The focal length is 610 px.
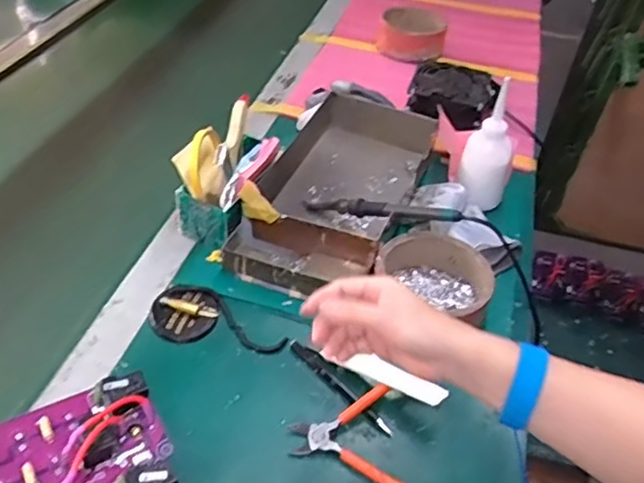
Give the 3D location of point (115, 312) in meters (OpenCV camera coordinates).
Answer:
(-0.218, 0.075, 0.642)

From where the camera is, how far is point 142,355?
0.60 meters

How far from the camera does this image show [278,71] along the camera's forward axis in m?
1.03

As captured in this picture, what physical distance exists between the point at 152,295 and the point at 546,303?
3.363 feet

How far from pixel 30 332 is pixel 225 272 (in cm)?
23.4

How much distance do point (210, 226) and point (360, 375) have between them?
0.25 meters

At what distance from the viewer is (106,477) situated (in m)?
0.45

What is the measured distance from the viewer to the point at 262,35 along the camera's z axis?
113.3 centimetres

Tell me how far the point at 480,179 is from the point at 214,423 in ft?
1.49

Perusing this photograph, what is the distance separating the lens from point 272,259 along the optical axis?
0.70 m

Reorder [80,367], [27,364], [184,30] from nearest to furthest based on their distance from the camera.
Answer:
[80,367], [27,364], [184,30]

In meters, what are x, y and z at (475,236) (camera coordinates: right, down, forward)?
(0.187, -0.006, 0.743)

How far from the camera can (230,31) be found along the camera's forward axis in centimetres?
113.3

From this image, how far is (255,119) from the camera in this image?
929mm

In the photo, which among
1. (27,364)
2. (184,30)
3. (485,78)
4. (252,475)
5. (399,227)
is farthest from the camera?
(184,30)

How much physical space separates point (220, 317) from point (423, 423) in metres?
0.23

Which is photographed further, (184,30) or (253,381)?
(184,30)

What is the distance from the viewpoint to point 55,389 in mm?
555

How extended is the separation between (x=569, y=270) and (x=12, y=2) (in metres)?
1.36

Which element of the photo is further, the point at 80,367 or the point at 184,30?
the point at 184,30

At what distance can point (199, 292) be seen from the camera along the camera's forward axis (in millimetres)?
648

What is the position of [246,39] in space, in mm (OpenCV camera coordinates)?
(-138, -371, 1121)

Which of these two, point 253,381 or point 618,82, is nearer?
point 253,381
